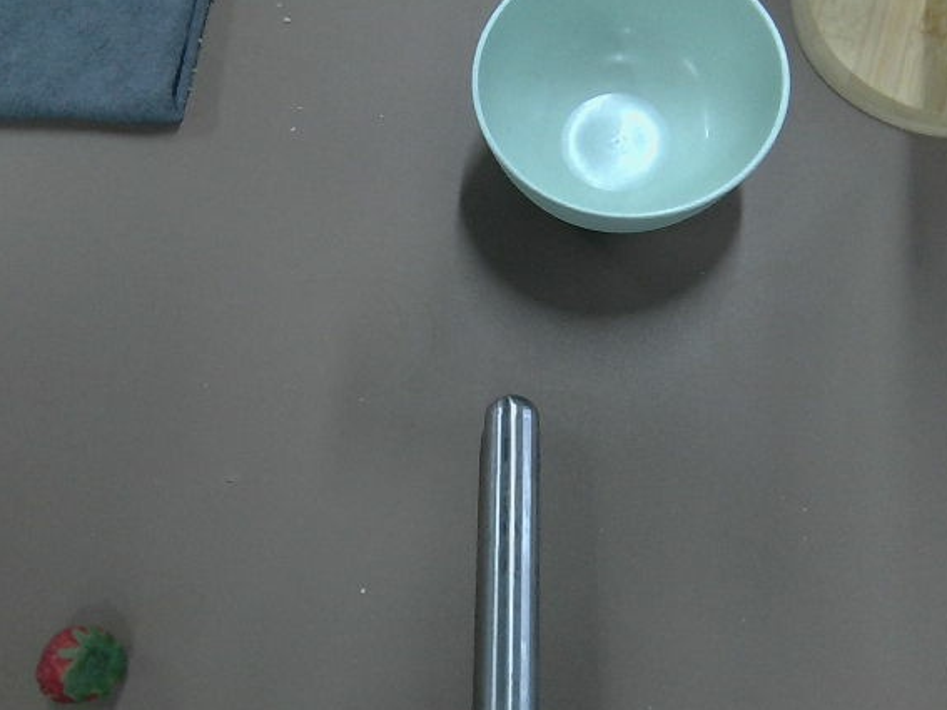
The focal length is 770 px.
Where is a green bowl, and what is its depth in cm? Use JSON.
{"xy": [632, 84], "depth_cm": 38.0}
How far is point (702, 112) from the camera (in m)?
0.37
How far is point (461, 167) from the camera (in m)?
0.39
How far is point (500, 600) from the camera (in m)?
0.32
